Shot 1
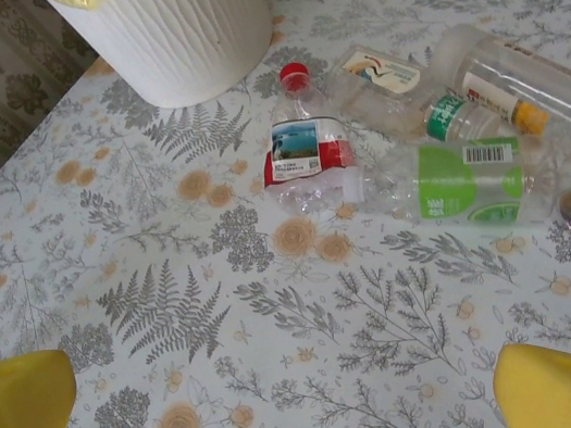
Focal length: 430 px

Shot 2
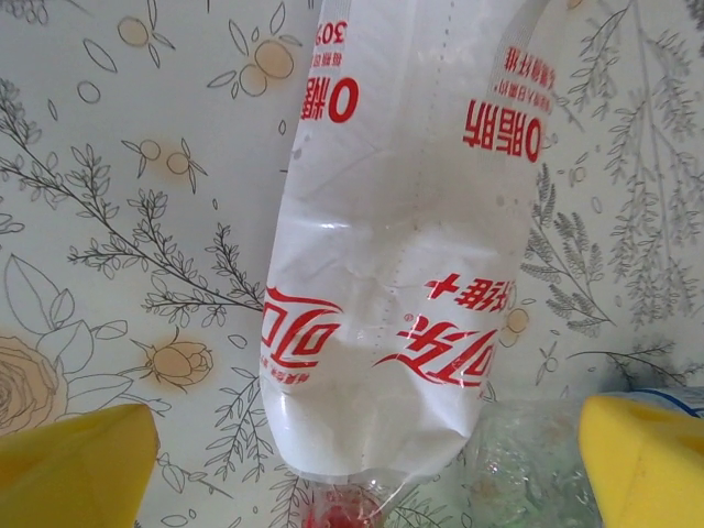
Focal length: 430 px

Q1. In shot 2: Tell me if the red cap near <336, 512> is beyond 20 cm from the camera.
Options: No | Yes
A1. No

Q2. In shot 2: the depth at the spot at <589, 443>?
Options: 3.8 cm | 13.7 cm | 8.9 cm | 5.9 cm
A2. 8.9 cm

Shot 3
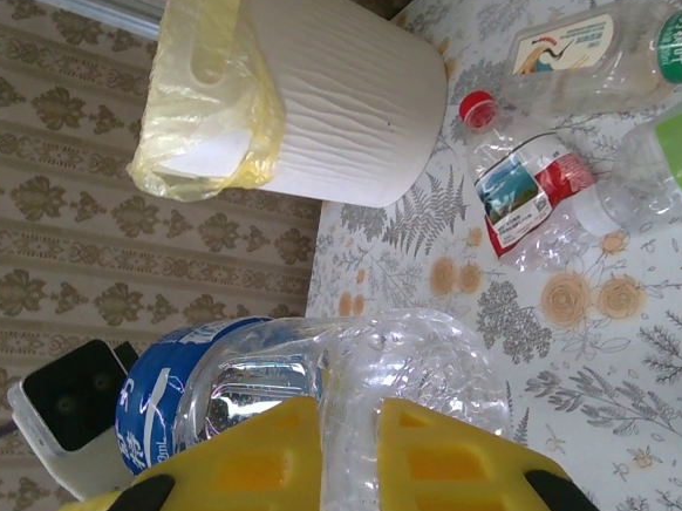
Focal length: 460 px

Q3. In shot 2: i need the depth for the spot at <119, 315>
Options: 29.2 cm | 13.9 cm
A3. 13.9 cm

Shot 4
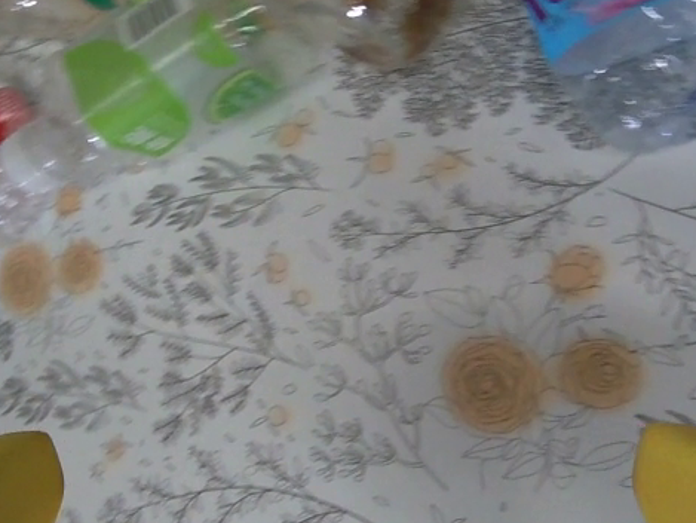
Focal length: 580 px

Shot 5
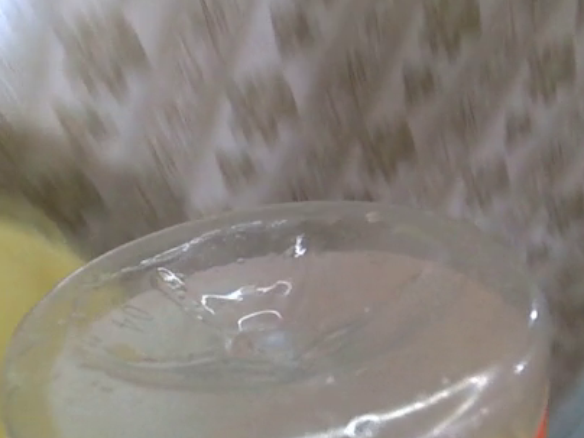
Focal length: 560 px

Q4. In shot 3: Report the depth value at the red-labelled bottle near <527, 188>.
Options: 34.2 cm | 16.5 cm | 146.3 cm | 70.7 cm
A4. 34.2 cm

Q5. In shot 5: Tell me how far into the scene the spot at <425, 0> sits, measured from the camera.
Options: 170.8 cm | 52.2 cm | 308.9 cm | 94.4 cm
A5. 52.2 cm

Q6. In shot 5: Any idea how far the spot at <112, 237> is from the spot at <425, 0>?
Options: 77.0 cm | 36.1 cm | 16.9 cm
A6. 36.1 cm

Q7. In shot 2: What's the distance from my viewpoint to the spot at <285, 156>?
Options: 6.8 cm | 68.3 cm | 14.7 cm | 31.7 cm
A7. 14.7 cm

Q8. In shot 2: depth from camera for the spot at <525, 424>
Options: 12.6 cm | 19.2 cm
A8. 19.2 cm

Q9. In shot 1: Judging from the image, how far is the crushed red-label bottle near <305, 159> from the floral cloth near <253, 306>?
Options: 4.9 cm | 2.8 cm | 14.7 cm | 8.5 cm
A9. 14.7 cm

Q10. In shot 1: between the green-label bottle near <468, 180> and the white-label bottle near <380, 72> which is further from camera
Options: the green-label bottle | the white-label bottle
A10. the white-label bottle

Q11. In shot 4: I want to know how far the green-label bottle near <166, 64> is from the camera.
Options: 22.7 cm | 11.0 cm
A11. 22.7 cm

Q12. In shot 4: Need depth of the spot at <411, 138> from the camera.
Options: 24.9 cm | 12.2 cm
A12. 24.9 cm

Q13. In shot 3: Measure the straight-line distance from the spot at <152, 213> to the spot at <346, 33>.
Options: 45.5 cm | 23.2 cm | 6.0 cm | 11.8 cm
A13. 45.5 cm

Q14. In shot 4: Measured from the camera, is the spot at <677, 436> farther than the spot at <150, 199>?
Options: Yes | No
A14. No

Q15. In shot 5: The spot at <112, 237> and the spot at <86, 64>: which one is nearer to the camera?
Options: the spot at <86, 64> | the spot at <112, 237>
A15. the spot at <86, 64>

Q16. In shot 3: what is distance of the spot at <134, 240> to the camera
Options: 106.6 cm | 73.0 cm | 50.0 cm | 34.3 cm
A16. 73.0 cm

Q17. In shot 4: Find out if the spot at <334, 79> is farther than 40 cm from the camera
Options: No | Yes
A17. No

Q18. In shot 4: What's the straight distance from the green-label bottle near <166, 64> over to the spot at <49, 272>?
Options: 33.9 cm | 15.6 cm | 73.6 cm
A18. 15.6 cm

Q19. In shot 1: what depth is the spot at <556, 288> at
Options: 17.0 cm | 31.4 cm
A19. 31.4 cm

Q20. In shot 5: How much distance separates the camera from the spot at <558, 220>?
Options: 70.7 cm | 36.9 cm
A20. 70.7 cm

